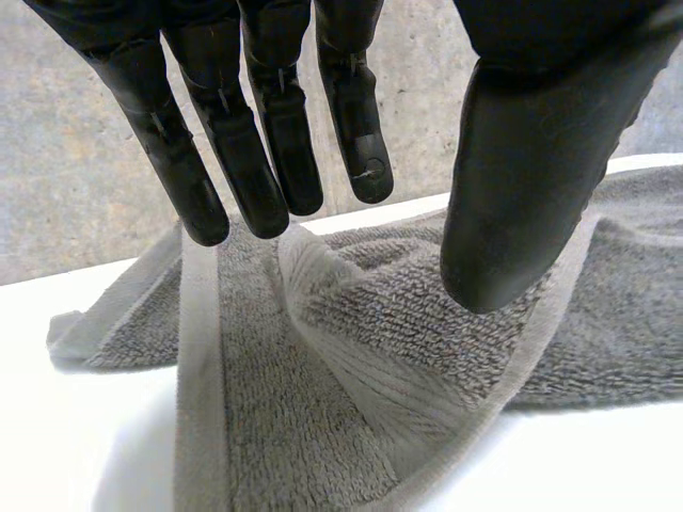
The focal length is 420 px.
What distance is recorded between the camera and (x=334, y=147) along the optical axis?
61.6cm

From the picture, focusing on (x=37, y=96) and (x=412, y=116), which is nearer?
(x=37, y=96)

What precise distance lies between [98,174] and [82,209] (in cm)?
4.8

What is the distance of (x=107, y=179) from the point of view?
52.0 centimetres

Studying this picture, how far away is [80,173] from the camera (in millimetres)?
509

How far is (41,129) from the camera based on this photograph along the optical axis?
0.486 metres

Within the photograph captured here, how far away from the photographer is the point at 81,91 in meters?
0.491

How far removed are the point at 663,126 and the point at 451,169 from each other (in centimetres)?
51.4

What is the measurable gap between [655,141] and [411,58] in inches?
23.11

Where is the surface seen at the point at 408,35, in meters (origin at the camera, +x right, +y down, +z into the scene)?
(0.097, -0.333, 0.618)

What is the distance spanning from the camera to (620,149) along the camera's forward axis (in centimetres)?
82.5

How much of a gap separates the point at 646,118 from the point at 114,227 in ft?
3.203

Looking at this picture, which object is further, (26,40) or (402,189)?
(402,189)

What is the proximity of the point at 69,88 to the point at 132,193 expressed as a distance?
0.446 feet

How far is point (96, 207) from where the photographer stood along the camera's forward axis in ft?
1.716

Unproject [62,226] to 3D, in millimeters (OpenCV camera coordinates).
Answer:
(-347, -41, 514)

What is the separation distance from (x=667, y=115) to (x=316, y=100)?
74.7cm

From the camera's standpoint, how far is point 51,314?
0.416m

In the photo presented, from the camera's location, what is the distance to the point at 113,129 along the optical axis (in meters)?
0.511

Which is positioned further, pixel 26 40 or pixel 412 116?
pixel 412 116

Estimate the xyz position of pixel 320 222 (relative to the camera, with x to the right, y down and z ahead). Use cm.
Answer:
(-3.2, -5.5, 61.6)
